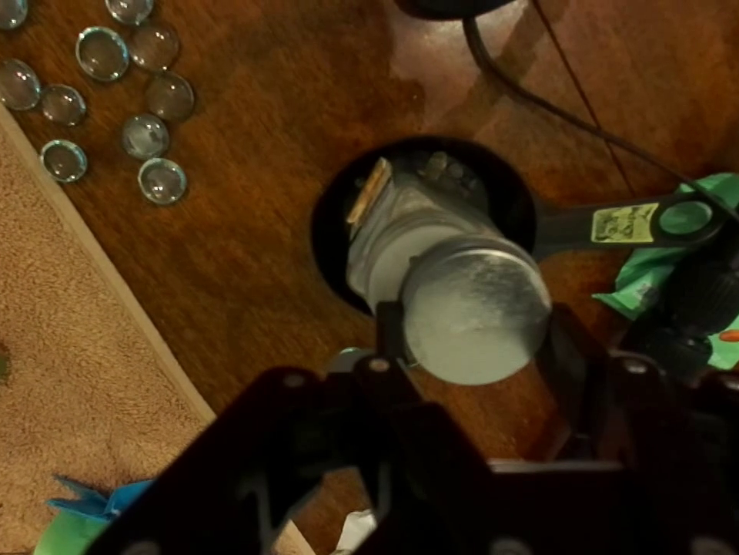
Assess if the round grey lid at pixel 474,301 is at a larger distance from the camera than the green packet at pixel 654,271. No.
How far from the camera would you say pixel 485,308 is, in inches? 6.3 in.
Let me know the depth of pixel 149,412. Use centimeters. 30.0 cm.
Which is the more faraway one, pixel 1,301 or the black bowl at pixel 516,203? Pixel 1,301.
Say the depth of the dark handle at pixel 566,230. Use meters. 0.233 m.
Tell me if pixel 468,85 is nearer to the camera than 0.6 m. Yes.
